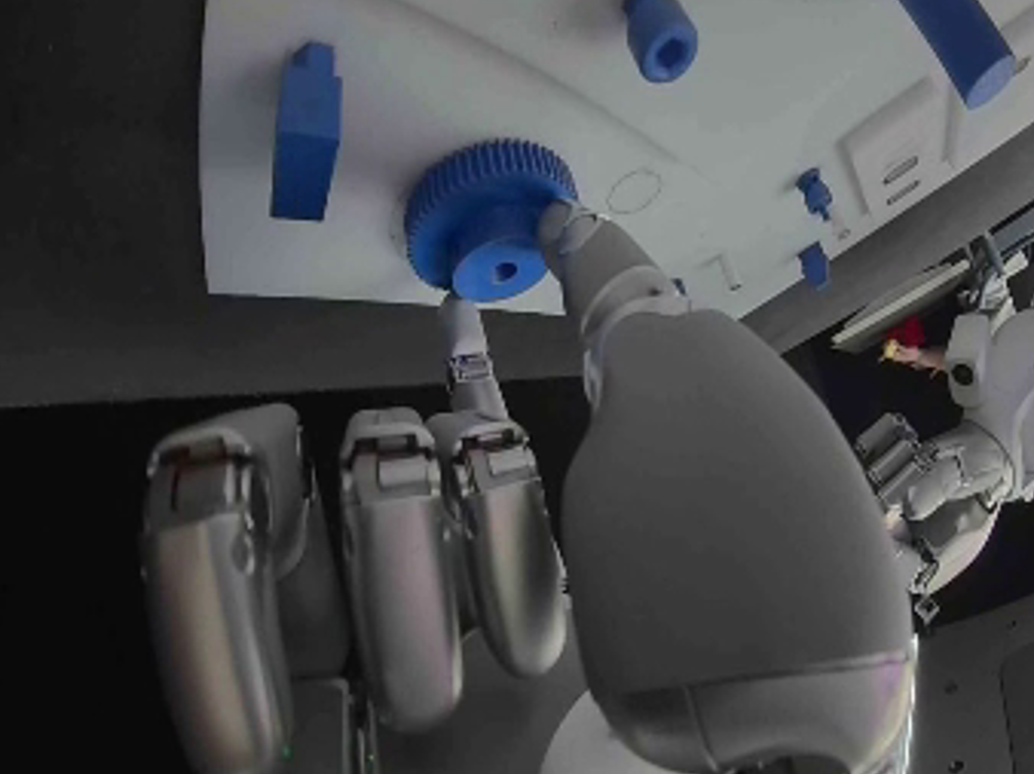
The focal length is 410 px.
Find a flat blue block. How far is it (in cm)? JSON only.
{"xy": [307, 130], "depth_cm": 6.0}
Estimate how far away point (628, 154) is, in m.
0.133
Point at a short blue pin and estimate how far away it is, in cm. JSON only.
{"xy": [659, 32], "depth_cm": 6.6}
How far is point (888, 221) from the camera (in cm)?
28.6
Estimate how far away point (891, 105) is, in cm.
13.8
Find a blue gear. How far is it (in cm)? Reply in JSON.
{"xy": [490, 215], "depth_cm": 11.7}
